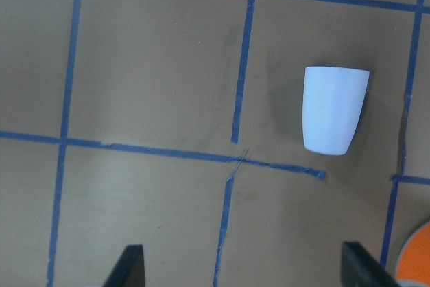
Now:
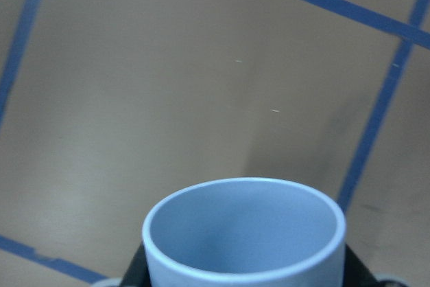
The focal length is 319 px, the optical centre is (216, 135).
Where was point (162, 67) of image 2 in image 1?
[138, 37]
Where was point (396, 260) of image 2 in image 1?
[276, 100]
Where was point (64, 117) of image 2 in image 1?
[99, 73]
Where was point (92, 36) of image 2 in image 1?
[103, 31]
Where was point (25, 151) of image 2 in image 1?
[84, 95]
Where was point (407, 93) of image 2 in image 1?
[256, 18]
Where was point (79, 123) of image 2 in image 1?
[106, 74]
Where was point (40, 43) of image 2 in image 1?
[79, 41]
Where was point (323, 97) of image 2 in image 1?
[217, 31]
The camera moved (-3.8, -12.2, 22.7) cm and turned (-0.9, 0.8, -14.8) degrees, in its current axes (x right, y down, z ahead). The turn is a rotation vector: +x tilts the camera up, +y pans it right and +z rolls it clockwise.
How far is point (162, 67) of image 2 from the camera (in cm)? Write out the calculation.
Match in image 1: (138, 37)
Lens distortion: small
Without the rotation = (138, 37) rotated by (0.9, -0.8, 14.8) degrees = (161, 14)
Disparity in y = 14 - 67 = -53 px
Pixels from centre = 14 - 135 = -121 px
Depth = (focal length × move down - pixels from centre × move ahead) / disparity = (319 × (-12.2) - (-121) × 22.7) / (-53) = (-3891.8 - (-2746.7)) / (-53) = -1145.1 / (-53) = 21.6 cm
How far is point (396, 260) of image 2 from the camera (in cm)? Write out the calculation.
Match in image 1: (276, 100)
Lens distortion: small
Without the rotation = (276, 100) rotated by (0.9, -0.8, 14.8) degrees = (279, 111)
Disparity in y = 111 - 260 = -149 px
Pixels from centre = 111 - 135 = -24 px
Depth = (focal length × move down - pixels from centre × move ahead) / disparity = (319 × (-12.2) - (-24) × 22.7) / (-149) = (-3891.8 - (-544.8)) / (-149) = -3347 / (-149) = 22.5 cm
